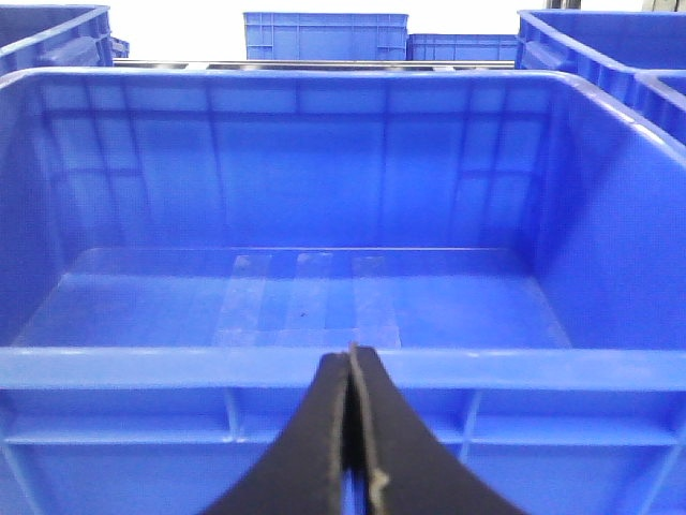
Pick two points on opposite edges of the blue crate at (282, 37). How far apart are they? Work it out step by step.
Physical size ~ 43.3 cm
Opposite edges: (245, 35), (406, 37)
Size in the image = sqrt((406 - 245)**2 + (37 - 35)**2) = 161 px
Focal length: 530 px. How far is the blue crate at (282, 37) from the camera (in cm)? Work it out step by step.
Depth = focal length * physical size / size in the image = 530 * 43.3 / 161 = 142.5 cm
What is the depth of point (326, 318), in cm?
41.1
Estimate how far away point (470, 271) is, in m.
0.461
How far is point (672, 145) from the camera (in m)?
0.285
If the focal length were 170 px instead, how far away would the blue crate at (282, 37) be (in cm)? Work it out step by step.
Depth = focal length * physical size / size in the image = 170 * 43.3 / 161 = 45.7 cm
